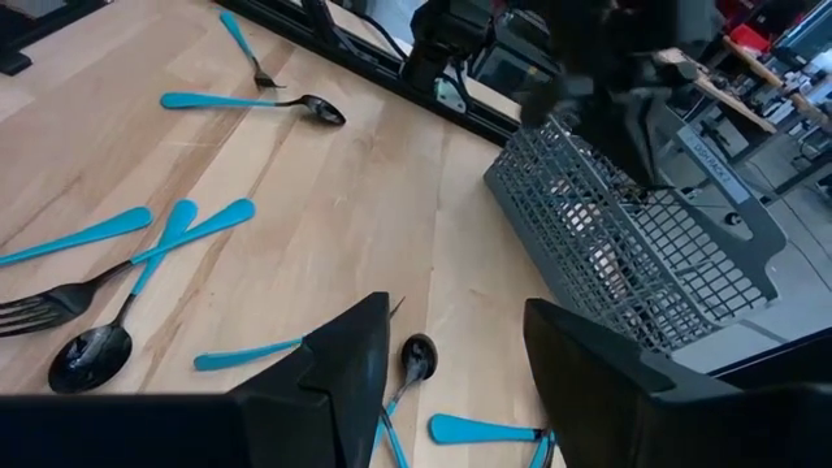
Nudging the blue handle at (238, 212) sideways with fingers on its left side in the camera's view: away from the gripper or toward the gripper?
toward the gripper
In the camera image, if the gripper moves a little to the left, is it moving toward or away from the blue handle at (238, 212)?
toward
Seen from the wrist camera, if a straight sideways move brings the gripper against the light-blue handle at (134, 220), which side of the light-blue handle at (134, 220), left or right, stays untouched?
left
